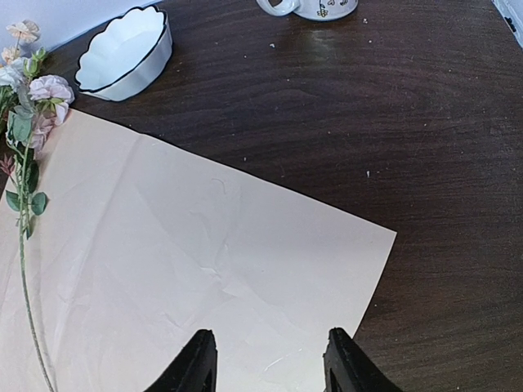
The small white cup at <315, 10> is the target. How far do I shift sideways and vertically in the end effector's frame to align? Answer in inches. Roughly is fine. It's 2 in right and 7 in up.
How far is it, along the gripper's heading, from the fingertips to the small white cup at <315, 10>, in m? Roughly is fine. 0.25 m from the fingertips.
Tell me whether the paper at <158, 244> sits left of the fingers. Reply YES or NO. YES
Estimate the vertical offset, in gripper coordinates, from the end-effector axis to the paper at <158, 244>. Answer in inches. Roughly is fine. Move the gripper 2 in down.
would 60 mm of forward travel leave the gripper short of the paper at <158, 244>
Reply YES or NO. YES
